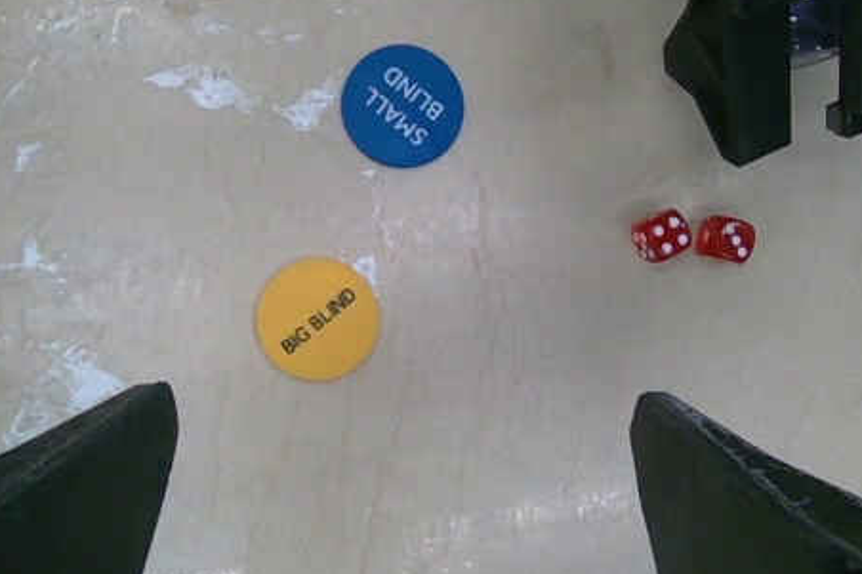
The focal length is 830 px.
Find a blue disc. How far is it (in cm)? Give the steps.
Pixel: (401, 90)
Edge pixels: (402, 44), (402, 166)
Size in pixels = 166 - 44 = 122 px
Physical size ≈ 4.9 cm
Distance from the camera = focal length · physical size / size in pixels = 830 · 4.9 / 122 = 33.3 cm
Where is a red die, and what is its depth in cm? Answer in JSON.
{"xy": [660, 233], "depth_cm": 33.1}
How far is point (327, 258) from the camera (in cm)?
32.4
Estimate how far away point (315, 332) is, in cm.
32.3
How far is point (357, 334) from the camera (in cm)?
32.5
